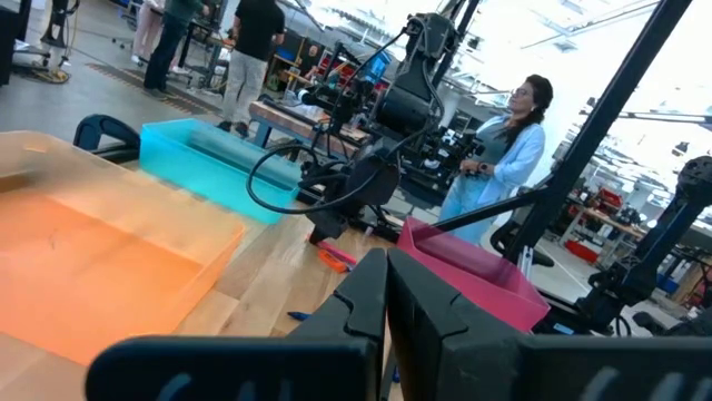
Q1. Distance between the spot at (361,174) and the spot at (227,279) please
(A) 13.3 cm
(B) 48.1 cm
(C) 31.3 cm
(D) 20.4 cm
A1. D

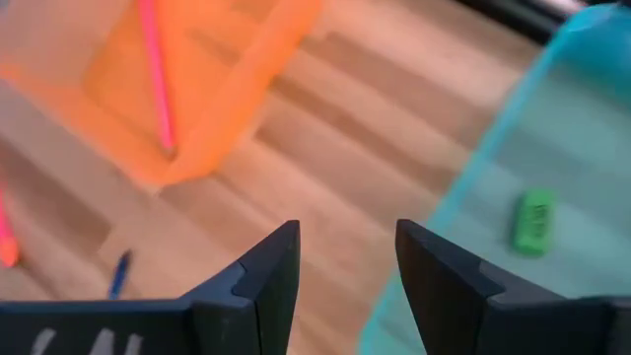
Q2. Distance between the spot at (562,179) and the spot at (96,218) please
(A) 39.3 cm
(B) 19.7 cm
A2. A

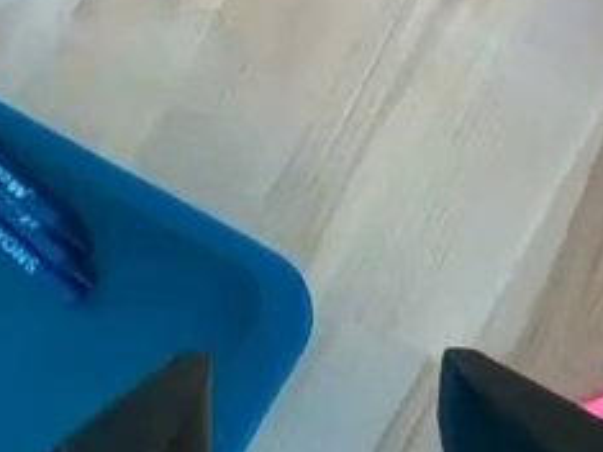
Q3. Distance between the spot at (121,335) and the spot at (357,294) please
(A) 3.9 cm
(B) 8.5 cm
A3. B

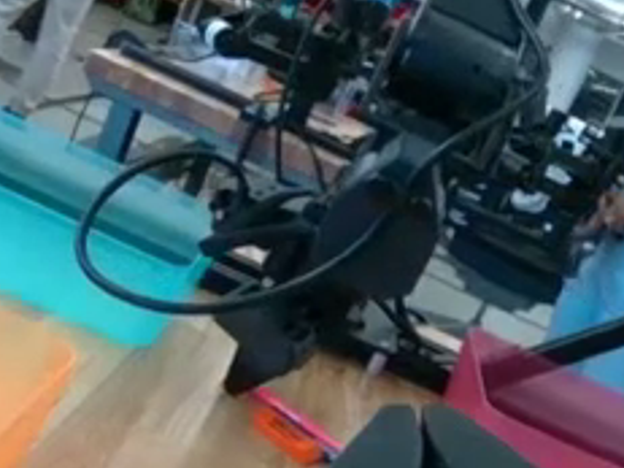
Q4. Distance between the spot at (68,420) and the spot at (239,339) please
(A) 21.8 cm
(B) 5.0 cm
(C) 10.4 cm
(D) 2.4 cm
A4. C

